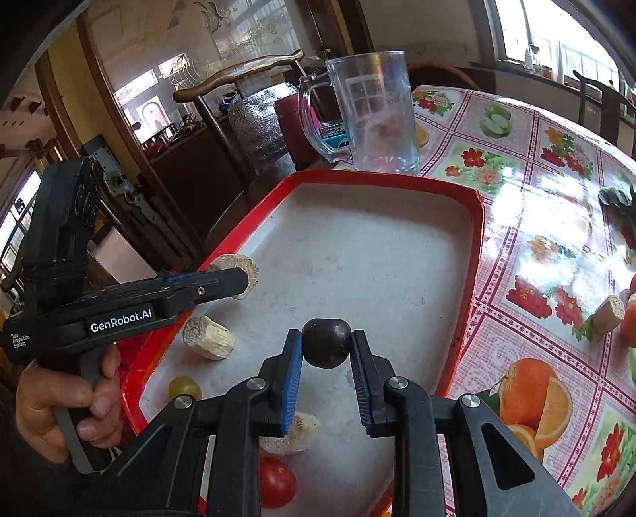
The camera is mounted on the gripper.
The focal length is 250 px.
> How far away from the viewer does the spot at column 450, row 334 sit?
13.5 cm.
> Where along the depth axis is the spot at column 190, row 186, counting from the camera?
95.3 cm.
> Is the spot at column 155, row 420 or is the spot at column 473, row 247 the farther one from the camera?
The spot at column 473, row 247.
> The spot at column 253, row 129 is less than 28 cm from camera, true?
No.
> What's the depth to the spot at column 365, row 169?
25.4 cm.
> what is distance of the spot at column 397, row 240 to the camera
19.6 cm.
> Based on this photo, what's the distance between the spot at column 473, row 247 and the spot at column 253, row 129?
61.4 cm.
